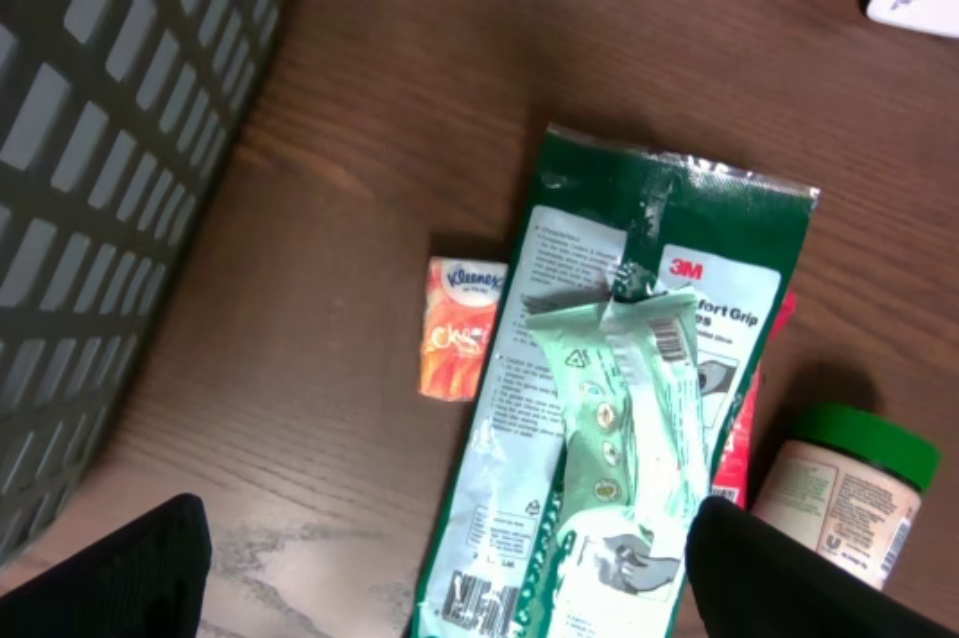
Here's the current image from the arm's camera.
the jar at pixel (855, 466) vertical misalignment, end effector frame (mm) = down: 120
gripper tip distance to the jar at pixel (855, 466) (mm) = 287
